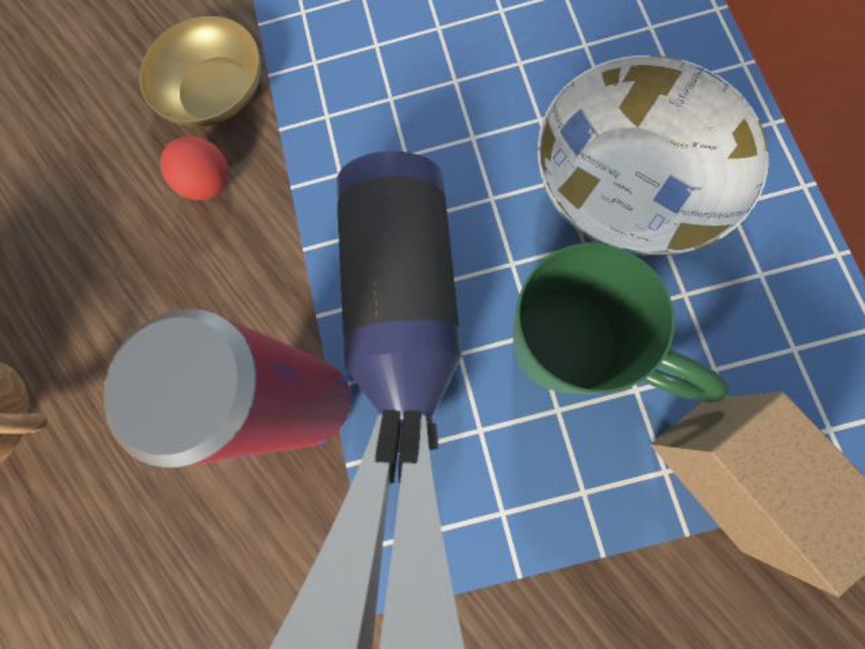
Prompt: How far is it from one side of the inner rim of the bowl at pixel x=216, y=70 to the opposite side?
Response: about 8.3 centimetres

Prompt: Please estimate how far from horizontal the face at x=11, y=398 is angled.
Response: about 81 deg

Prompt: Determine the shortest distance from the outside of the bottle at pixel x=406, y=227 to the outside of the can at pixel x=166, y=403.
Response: about 0.8 centimetres

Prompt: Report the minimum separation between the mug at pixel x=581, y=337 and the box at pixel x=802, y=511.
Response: about 0.6 centimetres

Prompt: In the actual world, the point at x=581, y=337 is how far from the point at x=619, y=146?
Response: about 12.9 centimetres

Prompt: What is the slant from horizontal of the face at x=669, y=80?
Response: about 57 deg

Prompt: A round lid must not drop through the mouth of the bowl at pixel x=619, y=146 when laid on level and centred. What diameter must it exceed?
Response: about 12.4 centimetres

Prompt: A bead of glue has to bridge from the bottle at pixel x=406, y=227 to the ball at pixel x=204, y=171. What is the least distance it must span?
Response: about 8.5 centimetres

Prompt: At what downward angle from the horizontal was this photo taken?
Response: about 77 deg

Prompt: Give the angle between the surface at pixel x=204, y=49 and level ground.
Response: about 37 deg

